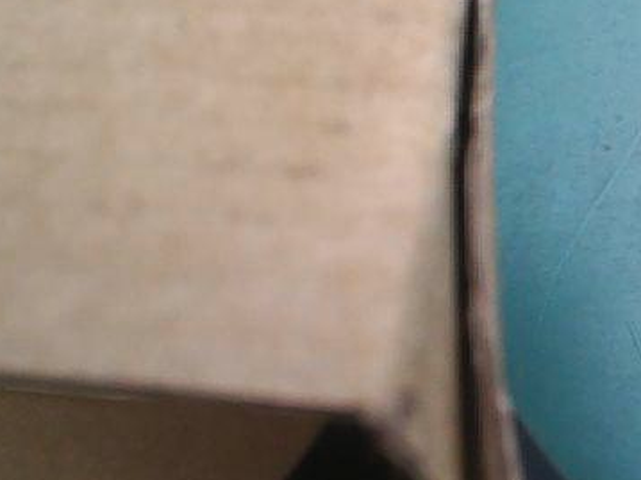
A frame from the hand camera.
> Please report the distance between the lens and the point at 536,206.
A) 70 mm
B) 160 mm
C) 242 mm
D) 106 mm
C
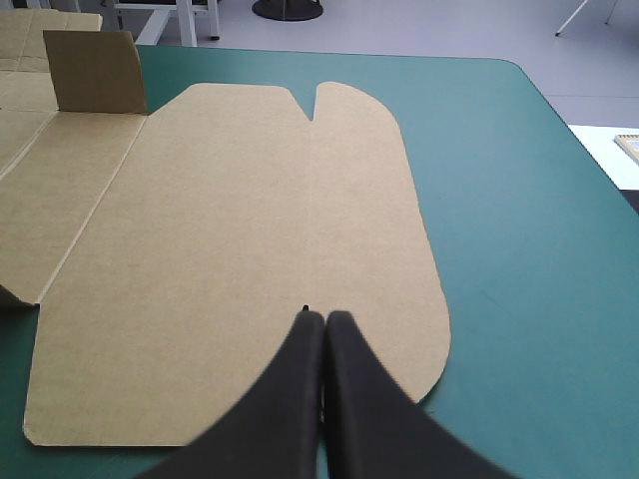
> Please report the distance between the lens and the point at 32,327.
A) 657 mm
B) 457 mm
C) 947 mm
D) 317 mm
D
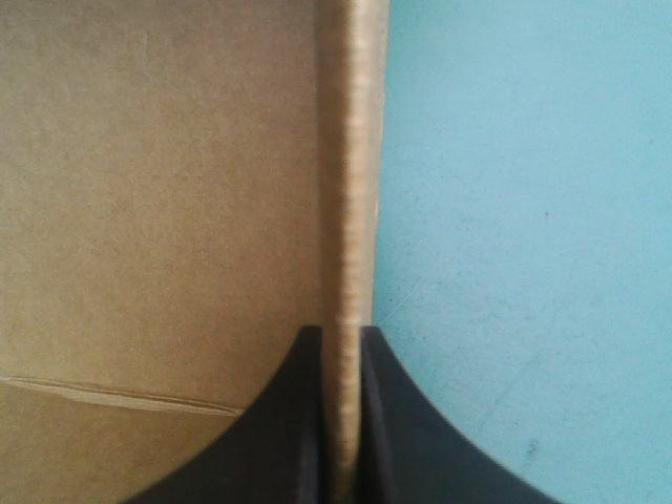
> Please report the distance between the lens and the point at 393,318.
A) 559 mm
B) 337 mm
B
